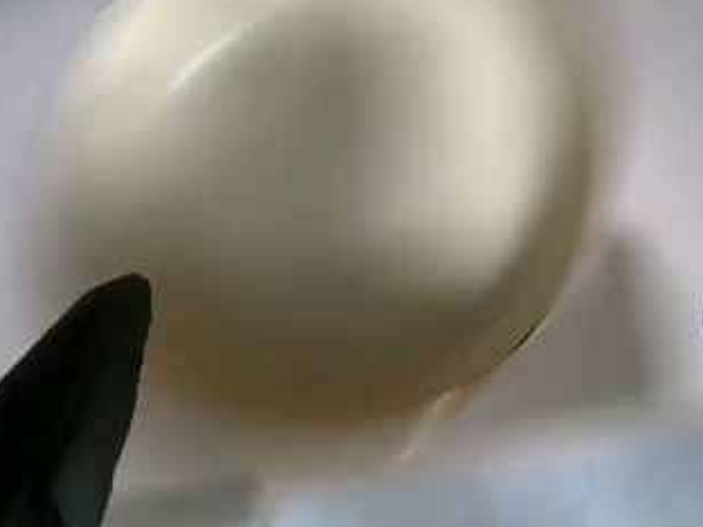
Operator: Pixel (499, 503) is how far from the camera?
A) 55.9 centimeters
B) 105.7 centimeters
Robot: A
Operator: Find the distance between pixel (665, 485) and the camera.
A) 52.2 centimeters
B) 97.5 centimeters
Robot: A
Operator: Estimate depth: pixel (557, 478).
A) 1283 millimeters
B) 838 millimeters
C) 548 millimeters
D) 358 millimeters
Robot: C
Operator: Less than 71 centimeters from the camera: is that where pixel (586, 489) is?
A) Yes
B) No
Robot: A
